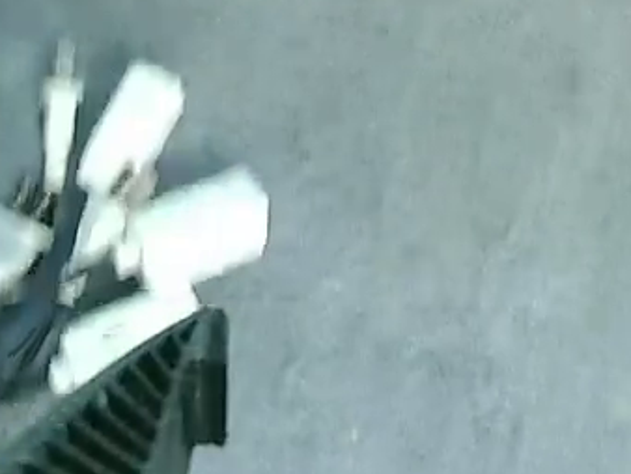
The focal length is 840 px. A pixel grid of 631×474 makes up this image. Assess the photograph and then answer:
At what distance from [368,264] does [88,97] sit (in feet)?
0.435

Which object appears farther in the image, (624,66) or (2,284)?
(624,66)

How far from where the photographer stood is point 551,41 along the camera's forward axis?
1.279 ft

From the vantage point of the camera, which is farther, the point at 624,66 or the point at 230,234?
the point at 624,66

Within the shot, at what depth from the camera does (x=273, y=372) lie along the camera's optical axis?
33.6 cm

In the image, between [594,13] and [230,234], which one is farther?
[594,13]

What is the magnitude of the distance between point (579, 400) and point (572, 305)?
0.129ft

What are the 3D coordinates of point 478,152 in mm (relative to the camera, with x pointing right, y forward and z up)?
(72, 371, 38)

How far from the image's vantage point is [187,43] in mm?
345

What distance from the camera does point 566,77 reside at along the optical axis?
0.388 metres

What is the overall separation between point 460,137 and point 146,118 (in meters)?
0.137

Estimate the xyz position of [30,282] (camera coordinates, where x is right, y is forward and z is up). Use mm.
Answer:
(-109, 323, -17)

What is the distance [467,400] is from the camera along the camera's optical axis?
0.348m

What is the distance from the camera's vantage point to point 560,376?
0.357 meters

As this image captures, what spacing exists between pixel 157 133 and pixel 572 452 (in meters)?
0.211

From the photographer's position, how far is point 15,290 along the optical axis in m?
0.322

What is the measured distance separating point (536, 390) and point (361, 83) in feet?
0.489

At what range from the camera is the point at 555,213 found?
372 mm

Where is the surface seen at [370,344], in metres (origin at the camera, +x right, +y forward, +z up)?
(0.022, 0.345, -0.043)

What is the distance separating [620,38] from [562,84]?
4.1 cm

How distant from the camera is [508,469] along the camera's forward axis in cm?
34.5
